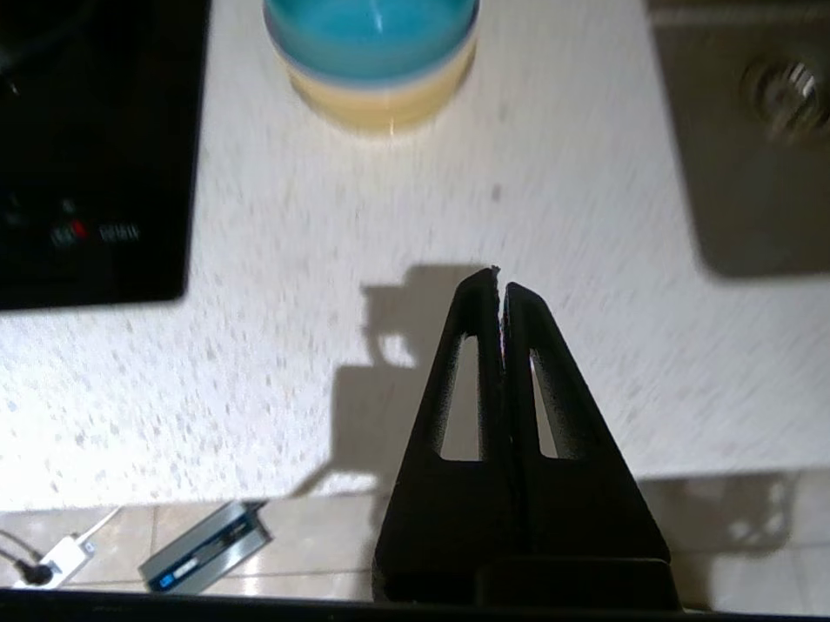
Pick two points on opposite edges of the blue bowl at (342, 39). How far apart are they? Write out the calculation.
Physical span ≈ 10.3 cm
Opposite edges: (273, 39), (462, 39)
Apparent span = 462 - 273 = 189 px
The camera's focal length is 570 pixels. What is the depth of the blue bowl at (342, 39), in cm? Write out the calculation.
Depth = focal length · physical span / apparent span = 570 · 10.3 / 189 = 31.1 cm
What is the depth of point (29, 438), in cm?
30.1
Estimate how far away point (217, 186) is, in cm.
34.8
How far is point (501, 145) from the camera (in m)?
0.363
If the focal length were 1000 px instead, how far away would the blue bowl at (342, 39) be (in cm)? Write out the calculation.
Depth = focal length · physical span / apparent span = 1000 · 10.3 / 189 = 54.5 cm
